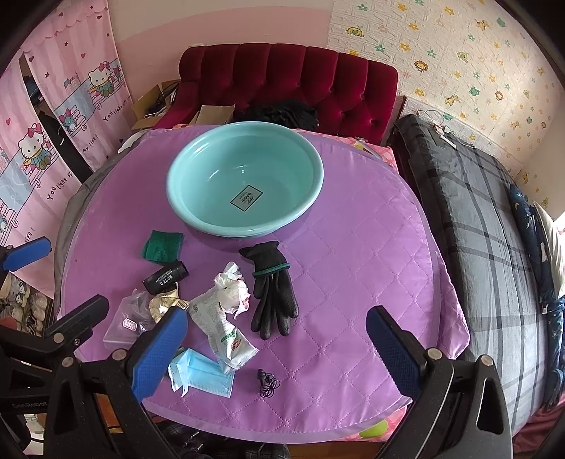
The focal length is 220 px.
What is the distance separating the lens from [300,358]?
0.980 feet

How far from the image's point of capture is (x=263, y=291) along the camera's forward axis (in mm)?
321

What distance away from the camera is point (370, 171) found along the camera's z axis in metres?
0.474

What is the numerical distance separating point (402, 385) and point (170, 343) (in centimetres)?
10.9

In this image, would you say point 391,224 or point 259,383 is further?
point 391,224

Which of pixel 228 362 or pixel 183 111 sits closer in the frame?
pixel 228 362

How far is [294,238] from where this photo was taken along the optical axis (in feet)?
1.287

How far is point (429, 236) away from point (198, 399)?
54.8 centimetres

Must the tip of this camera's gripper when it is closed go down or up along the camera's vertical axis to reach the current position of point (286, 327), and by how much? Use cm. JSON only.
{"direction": "down", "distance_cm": 8.4}

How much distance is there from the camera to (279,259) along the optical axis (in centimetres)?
33.1

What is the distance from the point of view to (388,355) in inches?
3.27

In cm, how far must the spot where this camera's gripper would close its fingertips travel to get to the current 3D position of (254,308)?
22.1

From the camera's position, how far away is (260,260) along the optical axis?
1.069 feet

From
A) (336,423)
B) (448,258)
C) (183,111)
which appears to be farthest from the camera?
(183,111)

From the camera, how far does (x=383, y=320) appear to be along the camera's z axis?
3.68 inches

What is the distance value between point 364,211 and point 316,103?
907 millimetres

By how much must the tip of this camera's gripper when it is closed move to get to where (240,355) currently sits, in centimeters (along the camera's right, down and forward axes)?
(-5.4, 11.6, 13.9)

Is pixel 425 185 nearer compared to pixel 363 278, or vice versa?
pixel 363 278

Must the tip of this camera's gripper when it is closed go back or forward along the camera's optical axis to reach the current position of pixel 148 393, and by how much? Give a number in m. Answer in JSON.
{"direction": "back", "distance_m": 0.066}

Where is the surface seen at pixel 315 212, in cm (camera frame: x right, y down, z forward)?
(7.2, -6.4, 41.9)

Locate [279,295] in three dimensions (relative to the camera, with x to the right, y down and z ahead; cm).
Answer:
(0.1, 7.4, 31.3)

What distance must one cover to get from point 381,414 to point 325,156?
1.835ft

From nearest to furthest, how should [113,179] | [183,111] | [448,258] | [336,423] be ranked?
[336,423] < [113,179] < [448,258] < [183,111]

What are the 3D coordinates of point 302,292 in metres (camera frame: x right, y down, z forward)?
(0.038, 0.077, 0.347)

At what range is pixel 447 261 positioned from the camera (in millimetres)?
674

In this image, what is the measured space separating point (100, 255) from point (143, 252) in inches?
5.28

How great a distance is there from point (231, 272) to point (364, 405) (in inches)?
12.28
